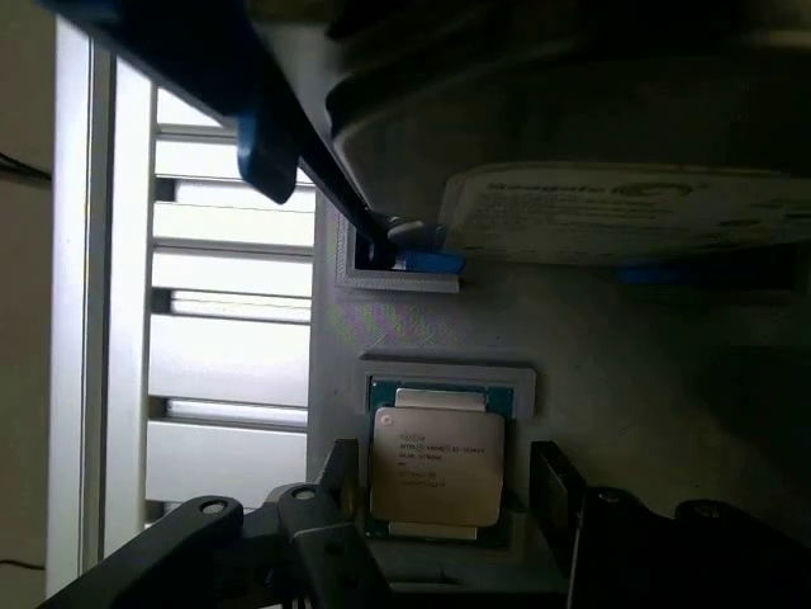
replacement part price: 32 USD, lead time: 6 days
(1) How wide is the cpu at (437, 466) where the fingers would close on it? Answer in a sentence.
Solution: The real width of the cpu at (437, 466) is roughly 4.2 cm.
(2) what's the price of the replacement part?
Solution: 32 USD
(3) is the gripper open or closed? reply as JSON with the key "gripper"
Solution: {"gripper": "open"}
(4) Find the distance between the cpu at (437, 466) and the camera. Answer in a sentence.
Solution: The cpu at (437, 466) lies at roughly 15.4 cm from the camera.
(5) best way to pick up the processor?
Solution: Gently, by its edges
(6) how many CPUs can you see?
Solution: There is one CPU.
